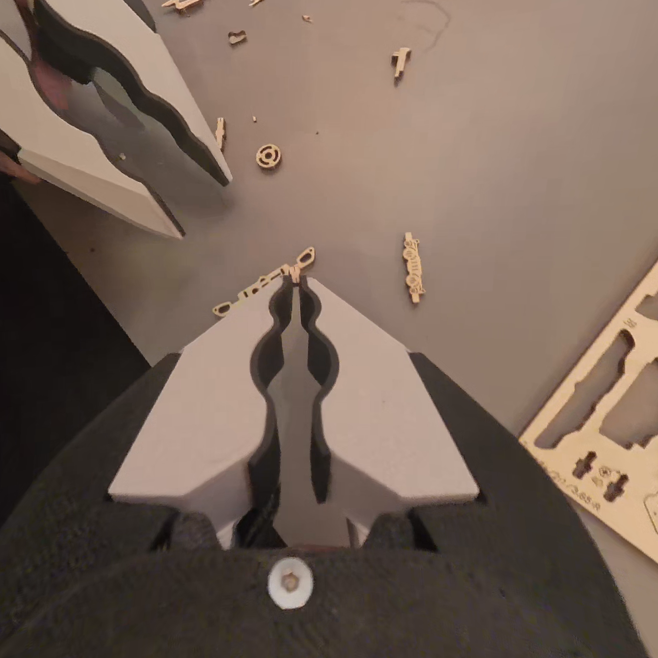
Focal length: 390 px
Q: Along the viewing direction, how far away is pixel <623, 466> in centimetres?
A: Approx. 15.4 centimeters.
Q: What's the depth to pixel <222, 65> in centimetres?
A: Approx. 20.5 centimeters.
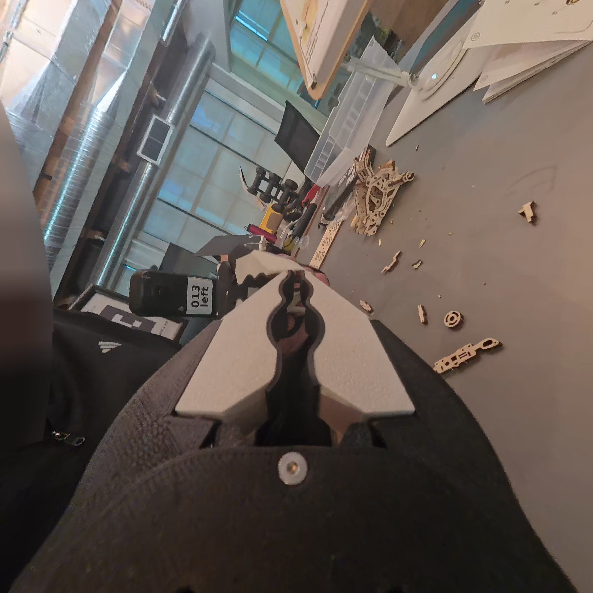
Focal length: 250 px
Q: Along the viewing direction, how far away is pixel <212, 416> in centimetres?
A: Approx. 6.3 centimeters.
Q: What's the depth to pixel <155, 10> in centimetres?
A: Approx. 272.0 centimeters.
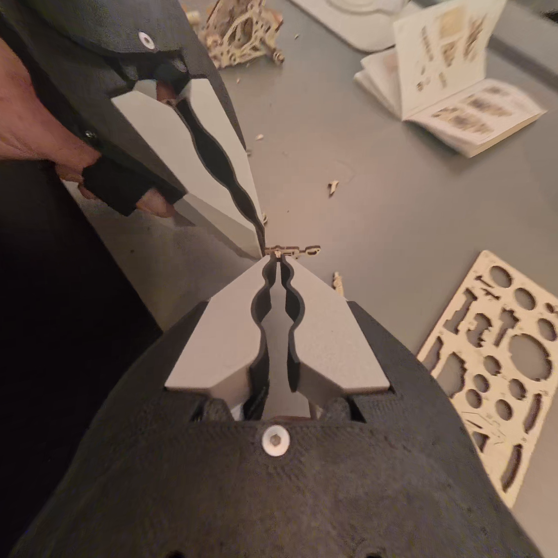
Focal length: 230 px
Q: Along the viewing direction, how far away is the open instruction booklet seen at <447, 87> in centimetres?
A: Approx. 28.8 centimeters.
Q: What's the depth to the half-built wooden model seen at <241, 33> in centimetres?
A: Approx. 26.9 centimeters.
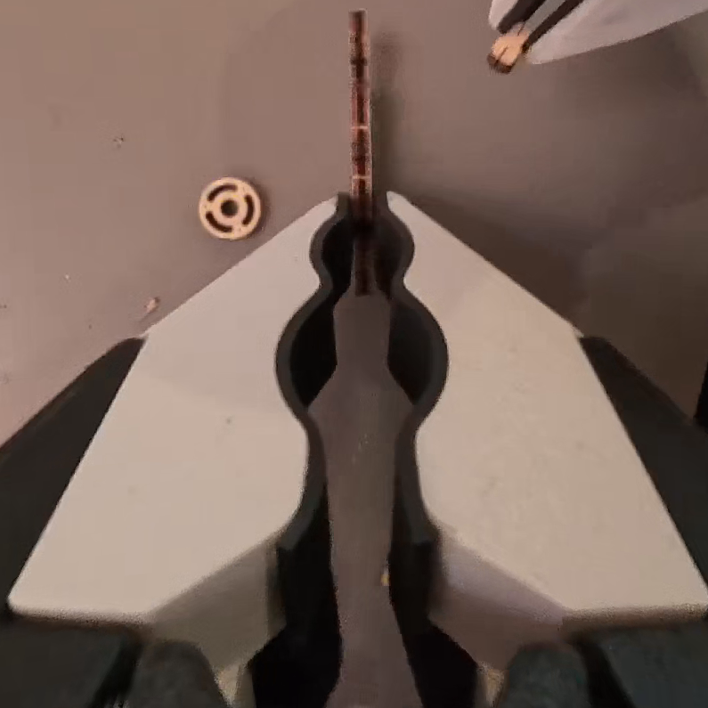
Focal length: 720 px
Q: Along the viewing direction, how far away is pixel <624, 252> in centimetres?
A: Approx. 16.3 centimeters.
Q: What's the depth to the thin wooden stick seen at <358, 106> in centimetres?
A: Approx. 14.2 centimeters.
